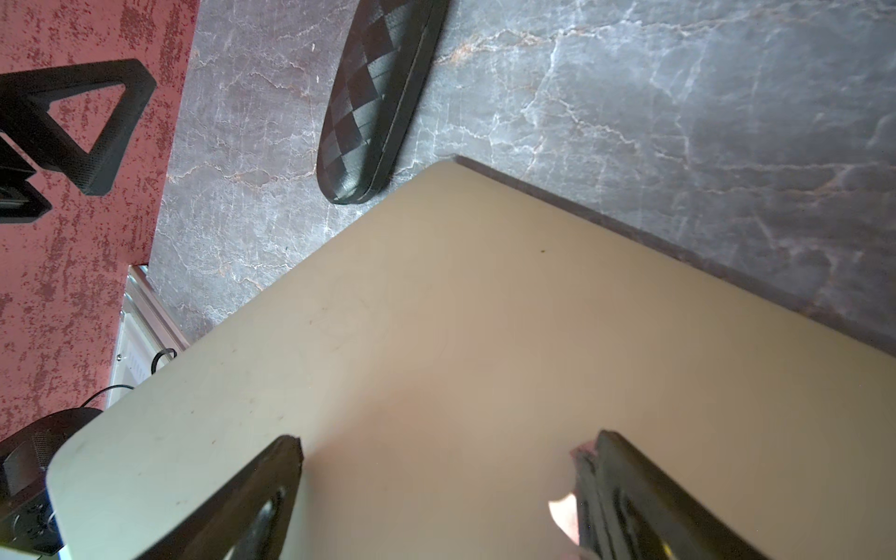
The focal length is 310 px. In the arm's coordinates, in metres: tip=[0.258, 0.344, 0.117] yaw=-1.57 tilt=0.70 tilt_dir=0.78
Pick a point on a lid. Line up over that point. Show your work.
Lid: pixel (484, 314)
Going straight down, the gripper lands at: (535, 368)
Offset right in the image: about -0.007 m
Offset up in the image: about 0.035 m
Image right, in the arm's axes = (cos(yaw), sin(yaw)) = (cos(-1.57), sin(-1.57)) = (0.001, -1.000)
Image up, in the arm's axes = (-sin(yaw), cos(yaw)) = (1.000, 0.001)
Move = offset right * image right + offset up * image up = -0.007 * (0.001, -1.000) + 0.035 * (1.000, 0.001) = (0.035, 0.007) m
Goal = tip + move = (0.258, 0.344) + (0.035, 0.007) = (0.293, 0.351) m
Distance to move = sqrt(0.035^2 + 0.007^2) = 0.036 m
Lined up to begin with (within 0.02 m)? 0.036 >= 0.02, so no
